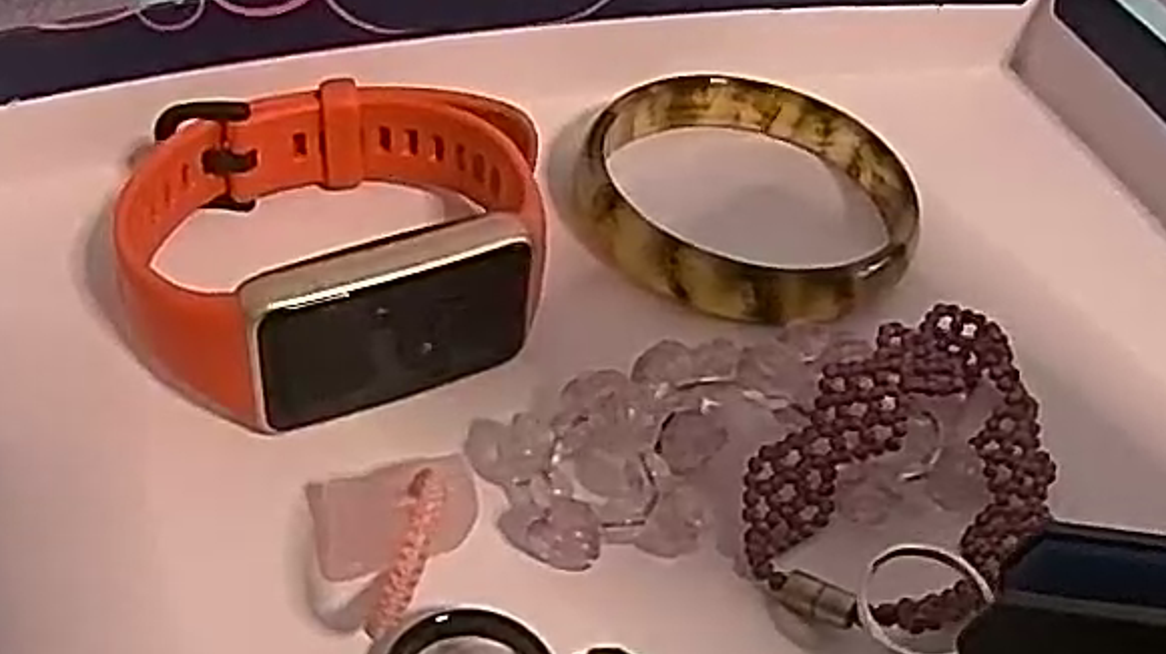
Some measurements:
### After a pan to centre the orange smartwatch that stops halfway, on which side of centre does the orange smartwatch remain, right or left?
Left.

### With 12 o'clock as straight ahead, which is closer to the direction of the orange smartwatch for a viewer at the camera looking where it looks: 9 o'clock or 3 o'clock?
9 o'clock.

